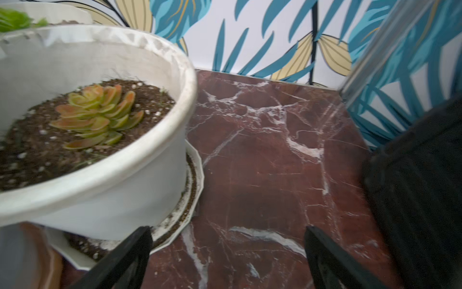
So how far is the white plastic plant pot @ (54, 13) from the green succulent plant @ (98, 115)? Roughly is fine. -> 0.21 meters.
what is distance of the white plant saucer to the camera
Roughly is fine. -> 0.19 meters.
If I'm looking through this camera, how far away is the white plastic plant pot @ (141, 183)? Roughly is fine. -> 0.11 meters.
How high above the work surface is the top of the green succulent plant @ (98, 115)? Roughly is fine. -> 0.12 meters.
